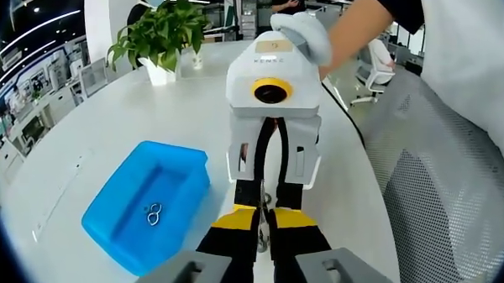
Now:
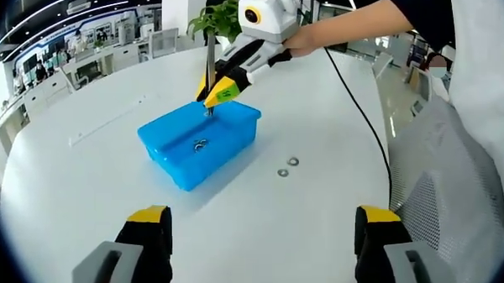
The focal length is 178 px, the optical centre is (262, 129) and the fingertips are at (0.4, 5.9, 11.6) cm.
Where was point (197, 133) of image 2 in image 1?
[145, 196]
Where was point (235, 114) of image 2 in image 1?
[178, 160]
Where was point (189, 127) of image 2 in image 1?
[133, 190]
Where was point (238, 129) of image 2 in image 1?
[188, 180]
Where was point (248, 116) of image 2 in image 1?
[193, 160]
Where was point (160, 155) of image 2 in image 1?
[112, 246]
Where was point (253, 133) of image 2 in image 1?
[206, 179]
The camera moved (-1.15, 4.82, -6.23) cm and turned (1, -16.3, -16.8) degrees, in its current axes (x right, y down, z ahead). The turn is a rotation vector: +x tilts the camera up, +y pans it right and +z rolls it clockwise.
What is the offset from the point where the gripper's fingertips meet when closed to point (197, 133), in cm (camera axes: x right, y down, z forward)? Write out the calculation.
In image 1: (145, 196)
Lens distortion: too large to triangulate
Estimated depth ≈ 30.8 cm
Right of the camera ≈ -11.7 cm
Down from the camera ≈ 0.7 cm
From the fingertips = (right, down, depth) - fingertips = (-11.7, 0.7, 30.8) - (0.4, 5.9, 11.6) = (-12.1, -5.2, 19.2) cm
Between the fingers? no
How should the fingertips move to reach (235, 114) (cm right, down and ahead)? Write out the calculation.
In image 1: (178, 160)
Lens distortion: small
With the camera's turn undone = (178, 160) rotated by (-1, 16.3, 16.8) degrees = (228, 144)
Parallax in y = 144 - 114 = 30 px
Pixels from centre = 144 - 129 = 15 px
Depth = (focal length * move down - pixels from centre * move ahead) / parallax = (178 * 4.82 - 15 * (-6.23)) / 30 = (857.96 - (-93.45)) / 30 = 951.41 / 30 = 31.7 cm
Right of the camera = (x - centre x) * depth / focal length = (235 - 262) * 31.7 / 178 = -4.8 cm
Down from the camera = (y - centre y) * depth / focal length = (114 - 129) * 31.7 / 178 = -2.7 cm
From the fingertips = (right, down, depth) - fingertips = (-4.8, -2.7, 31.7) - (0.4, 5.9, 11.6) = (-5.2, -8.6, 20.1) cm
Between the fingers? no
